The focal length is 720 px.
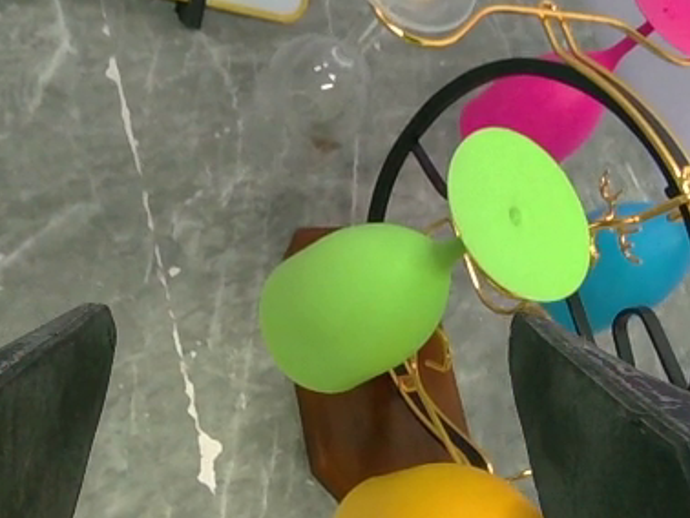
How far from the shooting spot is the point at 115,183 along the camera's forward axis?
501 millimetres

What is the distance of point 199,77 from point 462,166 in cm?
34.7

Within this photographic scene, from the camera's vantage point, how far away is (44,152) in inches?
18.99

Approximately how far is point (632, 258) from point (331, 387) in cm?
16.7

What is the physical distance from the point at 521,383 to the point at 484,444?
0.473 m

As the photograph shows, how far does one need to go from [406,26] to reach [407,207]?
318mm

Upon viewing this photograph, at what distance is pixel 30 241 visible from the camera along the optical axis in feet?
1.501

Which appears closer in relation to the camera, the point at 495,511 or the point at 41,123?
the point at 495,511

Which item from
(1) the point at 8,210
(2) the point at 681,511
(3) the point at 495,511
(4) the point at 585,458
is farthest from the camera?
(1) the point at 8,210

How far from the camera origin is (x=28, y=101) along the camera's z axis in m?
0.488

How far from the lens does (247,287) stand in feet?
1.723

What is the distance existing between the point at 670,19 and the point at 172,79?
35.4 centimetres

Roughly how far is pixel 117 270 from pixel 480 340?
31.0 centimetres

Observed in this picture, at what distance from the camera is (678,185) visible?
12.94 inches

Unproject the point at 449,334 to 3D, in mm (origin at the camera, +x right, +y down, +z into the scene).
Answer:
(87, 63, 604)

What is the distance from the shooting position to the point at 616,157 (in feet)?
2.641

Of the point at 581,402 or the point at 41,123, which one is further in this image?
the point at 41,123

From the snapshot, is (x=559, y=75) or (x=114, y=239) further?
(x=114, y=239)

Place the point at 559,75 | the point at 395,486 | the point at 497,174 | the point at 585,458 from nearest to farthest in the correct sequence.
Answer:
the point at 585,458 → the point at 497,174 → the point at 395,486 → the point at 559,75

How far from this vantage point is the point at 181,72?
55.9 centimetres

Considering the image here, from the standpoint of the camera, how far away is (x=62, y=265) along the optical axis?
464 mm

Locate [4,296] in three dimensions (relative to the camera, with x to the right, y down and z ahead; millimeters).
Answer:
(-214, 23, 439)

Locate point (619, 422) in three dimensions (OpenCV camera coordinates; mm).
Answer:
(37, 22, 98)
